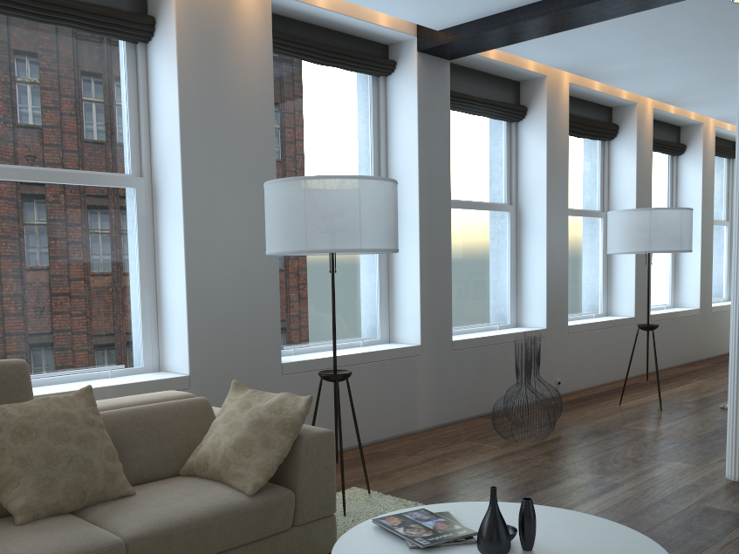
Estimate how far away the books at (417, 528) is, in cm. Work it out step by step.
Opposite edges: (371, 519), (476, 532)
Actual span ≈ 35.0 cm
Span in pixels = √((476 − 371)² + (532 − 519)²) = 106 px
Focal length ≈ 770 px
Distance = focal length × actual span ÷ span in pixels = 770 × 35.0 ÷ 106 = 254.2 cm
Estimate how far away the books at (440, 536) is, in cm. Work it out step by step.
Opposite edges: (404, 540), (476, 532)
Actual span ≈ 24.2 cm
Span in pixels = √((476 − 404)² + (540 − 532)²) = 72 px
Distance = focal length × actual span ÷ span in pixels = 770 × 24.2 ÷ 72 = 258.8 cm
